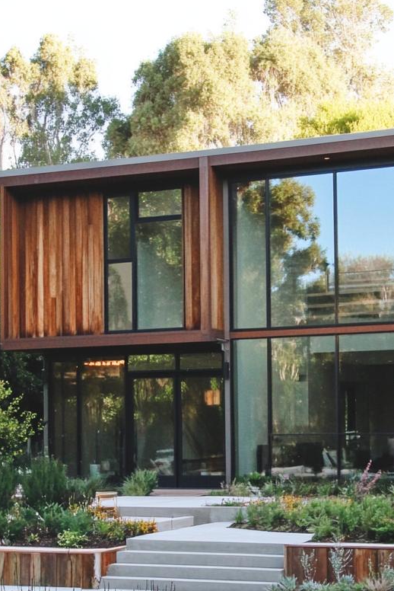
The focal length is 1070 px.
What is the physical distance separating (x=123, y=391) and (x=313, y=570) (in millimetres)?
9434

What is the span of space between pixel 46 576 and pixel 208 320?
7.48 m

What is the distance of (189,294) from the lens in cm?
1933

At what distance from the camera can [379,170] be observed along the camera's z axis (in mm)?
18412

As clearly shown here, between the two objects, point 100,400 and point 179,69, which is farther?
point 179,69

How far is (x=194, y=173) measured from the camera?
19.6m

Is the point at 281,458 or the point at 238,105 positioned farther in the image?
the point at 238,105

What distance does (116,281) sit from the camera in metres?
19.9

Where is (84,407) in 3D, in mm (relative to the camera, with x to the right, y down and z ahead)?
(-2162, 2164, 20656)

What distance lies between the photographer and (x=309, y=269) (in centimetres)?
1891

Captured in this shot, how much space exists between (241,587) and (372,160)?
9410 mm

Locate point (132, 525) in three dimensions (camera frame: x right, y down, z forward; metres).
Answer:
(-0.80, 2.85, 13.18)

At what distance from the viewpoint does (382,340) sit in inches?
712

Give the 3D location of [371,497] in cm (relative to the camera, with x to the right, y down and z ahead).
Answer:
(220, 255, 1332)

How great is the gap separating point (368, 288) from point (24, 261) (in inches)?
259

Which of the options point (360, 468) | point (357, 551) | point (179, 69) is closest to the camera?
point (357, 551)

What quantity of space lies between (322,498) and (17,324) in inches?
305

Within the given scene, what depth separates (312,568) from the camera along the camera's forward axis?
11314 millimetres

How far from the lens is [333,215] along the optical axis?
61.2 ft

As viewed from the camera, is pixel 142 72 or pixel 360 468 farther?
pixel 142 72

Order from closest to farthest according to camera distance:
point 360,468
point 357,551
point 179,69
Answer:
point 357,551, point 360,468, point 179,69

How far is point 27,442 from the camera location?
2104cm

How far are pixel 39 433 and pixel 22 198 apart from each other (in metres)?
7.51
